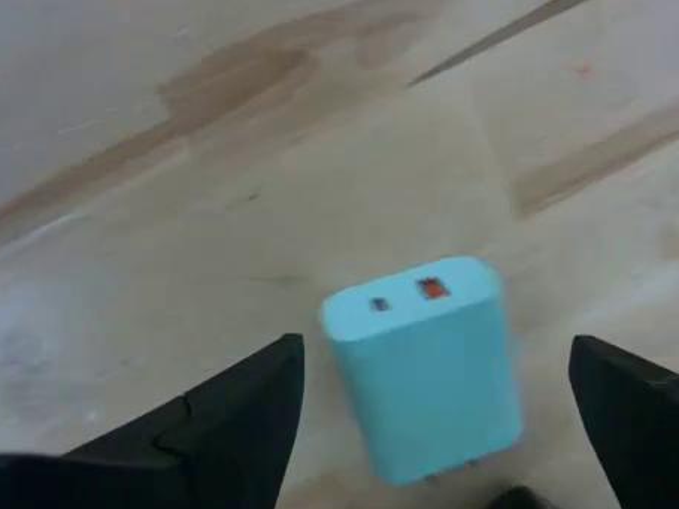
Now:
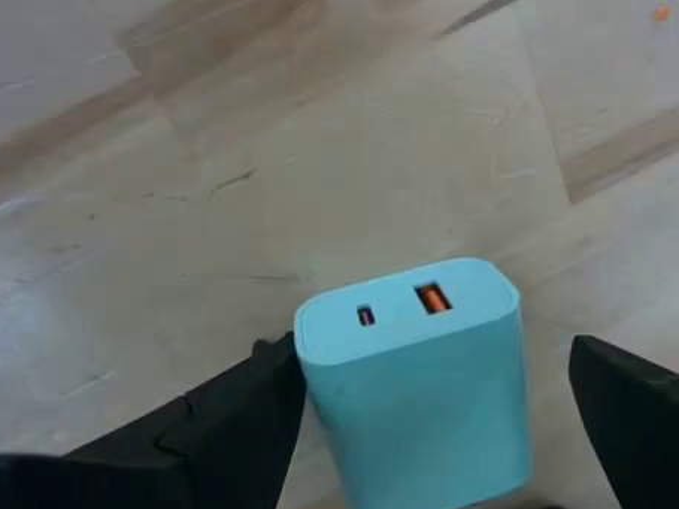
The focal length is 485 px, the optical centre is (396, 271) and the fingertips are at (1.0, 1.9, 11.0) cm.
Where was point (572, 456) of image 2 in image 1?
[551, 427]
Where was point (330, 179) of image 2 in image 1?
[324, 199]
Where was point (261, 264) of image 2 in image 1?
[270, 270]
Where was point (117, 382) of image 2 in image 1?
[143, 368]
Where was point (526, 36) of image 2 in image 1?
[474, 87]
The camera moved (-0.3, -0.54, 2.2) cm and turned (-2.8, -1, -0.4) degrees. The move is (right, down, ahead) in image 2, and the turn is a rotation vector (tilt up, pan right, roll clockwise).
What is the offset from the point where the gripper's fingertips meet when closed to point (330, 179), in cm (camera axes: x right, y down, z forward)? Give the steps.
Same point in image 1: (324, 199)
Lens distortion: small
Without the rotation = (324, 199) rotated by (2.8, 1, 0.4) degrees = (333, 174)
Parallax in y = 174 - 179 = -5 px, too small to triangulate
Depth by eye ~ 9.5 cm
Right of the camera = (x - centre x) * depth / focal length = (330 - 396) * 9.5 / 485 = -1.3 cm
Down from the camera = (y - centre y) * depth / focal length = (179 - 271) * 9.5 / 485 = -1.8 cm
Offset = (right, down, depth) - fingertips = (-1.3, -1.8, 9.5) - (1.0, 1.9, 11.0) = (-2.3, -3.7, -1.5) cm
Between the fingers? no
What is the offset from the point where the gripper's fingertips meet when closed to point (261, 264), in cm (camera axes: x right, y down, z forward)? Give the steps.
Same point in image 1: (270, 270)
Lens distortion: small
Without the rotation = (270, 270) rotated by (2.8, 1, 0.4) degrees = (279, 245)
Parallax in y = 245 - 264 = -19 px
Pixels from centre = 245 - 271 = -26 px
Depth = (focal length * move down - pixels from centre * move ahead) / parallax = (485 * (-0.54) - (-26) * 2.2) / (-19) = (-261.9 - (-57.2)) / (-19) = -204.7 / (-19) = 10.8 cm
Right of the camera = (x - centre x) * depth / focal length = (261 - 396) * 10.8 / 485 = -3.0 cm
Down from the camera = (y - centre y) * depth / focal length = (264 - 271) * 10.8 / 485 = -0.2 cm
Offset = (right, down, depth) - fingertips = (-3.0, -0.2, 10.8) - (1.0, 1.9, 11.0) = (-4.0, -2.1, -0.2) cm
Between the fingers? no
